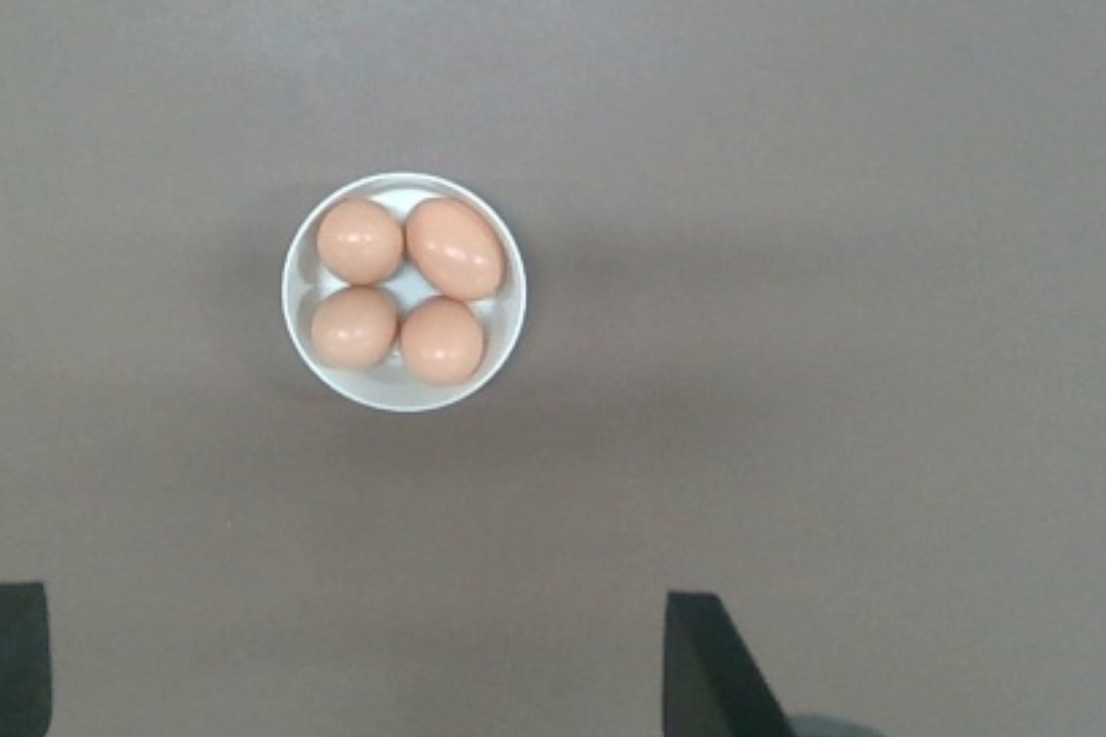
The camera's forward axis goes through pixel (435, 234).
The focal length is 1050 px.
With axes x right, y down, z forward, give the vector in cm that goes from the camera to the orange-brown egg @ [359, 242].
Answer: [-3.6, 0.4, 50.1]
